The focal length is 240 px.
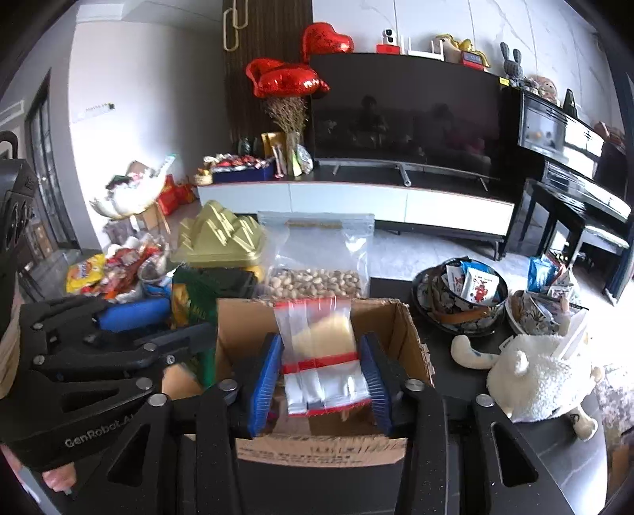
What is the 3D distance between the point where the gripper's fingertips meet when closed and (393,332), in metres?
0.169

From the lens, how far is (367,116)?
3.990ft

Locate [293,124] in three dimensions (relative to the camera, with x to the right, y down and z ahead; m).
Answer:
(-0.167, -0.899, 1.276)

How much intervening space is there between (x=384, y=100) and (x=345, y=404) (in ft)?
4.987

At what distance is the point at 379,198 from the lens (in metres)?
1.225

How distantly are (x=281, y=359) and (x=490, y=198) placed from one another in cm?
142.7

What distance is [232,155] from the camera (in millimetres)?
1449

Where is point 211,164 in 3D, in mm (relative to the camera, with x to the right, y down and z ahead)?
(-705, -694, 1349)

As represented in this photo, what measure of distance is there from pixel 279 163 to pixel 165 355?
1.437 metres

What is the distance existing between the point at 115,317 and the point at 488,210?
149.9 centimetres

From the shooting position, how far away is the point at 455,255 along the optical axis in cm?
128.4

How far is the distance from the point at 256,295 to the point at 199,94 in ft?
10.868

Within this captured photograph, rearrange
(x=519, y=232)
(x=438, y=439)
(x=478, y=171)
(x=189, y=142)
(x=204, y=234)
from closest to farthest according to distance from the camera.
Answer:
1. (x=438, y=439)
2. (x=204, y=234)
3. (x=478, y=171)
4. (x=519, y=232)
5. (x=189, y=142)

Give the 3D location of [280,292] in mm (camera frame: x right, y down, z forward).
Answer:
(-77, 37, 463)

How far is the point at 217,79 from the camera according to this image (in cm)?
244.3

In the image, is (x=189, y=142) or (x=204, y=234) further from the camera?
(x=189, y=142)

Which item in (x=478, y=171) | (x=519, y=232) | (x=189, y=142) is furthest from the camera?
(x=189, y=142)

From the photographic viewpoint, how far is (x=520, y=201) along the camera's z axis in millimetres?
1003

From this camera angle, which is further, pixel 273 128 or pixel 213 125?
pixel 213 125

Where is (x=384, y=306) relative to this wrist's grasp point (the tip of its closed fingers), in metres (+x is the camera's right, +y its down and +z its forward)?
(0.067, -0.001, 0.127)

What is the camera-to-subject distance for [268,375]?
8.9cm

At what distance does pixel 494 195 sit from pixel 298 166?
1.180 metres

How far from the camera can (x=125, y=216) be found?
374 millimetres

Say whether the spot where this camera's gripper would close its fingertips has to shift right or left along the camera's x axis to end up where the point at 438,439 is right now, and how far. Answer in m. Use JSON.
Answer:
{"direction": "right", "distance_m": 0.030}

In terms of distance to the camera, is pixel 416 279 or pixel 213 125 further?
pixel 213 125

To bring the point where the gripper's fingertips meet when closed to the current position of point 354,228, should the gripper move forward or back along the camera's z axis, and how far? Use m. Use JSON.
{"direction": "forward", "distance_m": 0.263}

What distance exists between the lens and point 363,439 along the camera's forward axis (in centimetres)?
13.6
